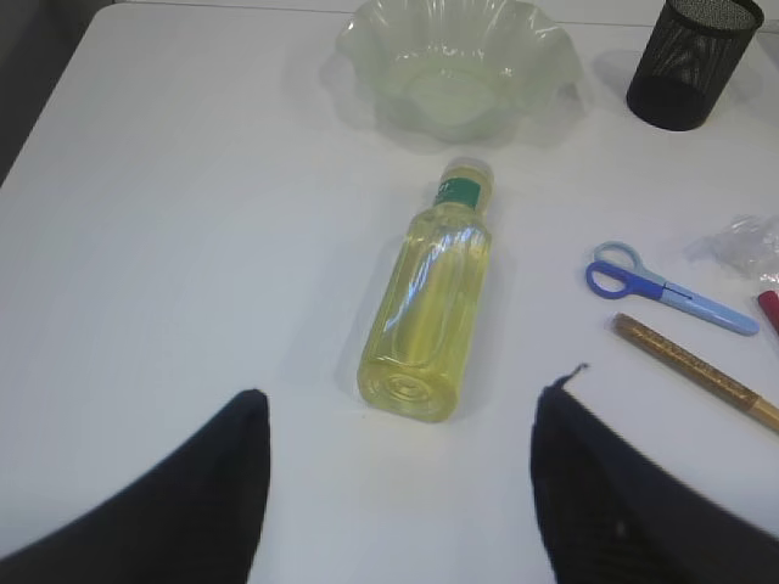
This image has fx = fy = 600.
If this photo were printed on thin paper, held up to a light and viewed from the back, on which side would the blue scissors be: right or left?
a. left
b. right
a
If the bottle at (415, 355) and the blue scissors swapped places, on which side of the blue scissors would the bottle at (415, 355) then be in the image, right or left?
a. left
b. right
b
